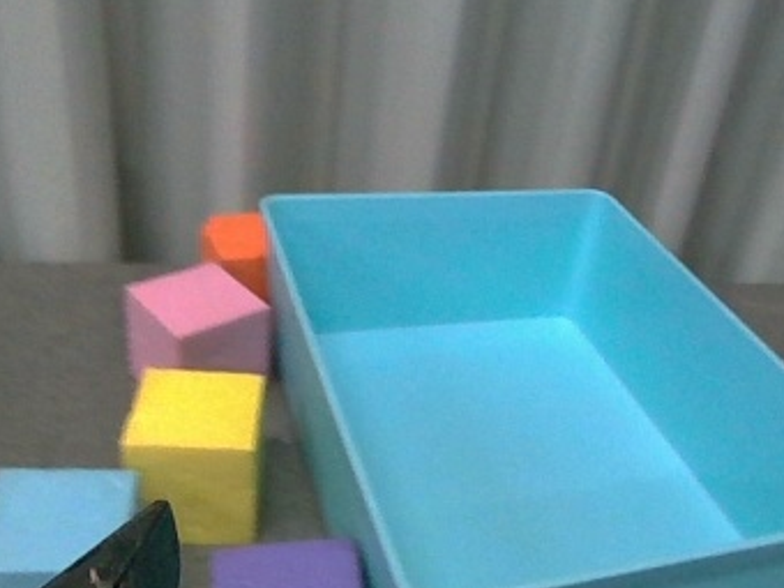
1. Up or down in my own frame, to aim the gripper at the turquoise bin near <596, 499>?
Down.
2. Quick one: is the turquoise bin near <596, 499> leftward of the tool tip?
No.
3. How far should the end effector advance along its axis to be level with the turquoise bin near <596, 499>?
~322 millimeters.
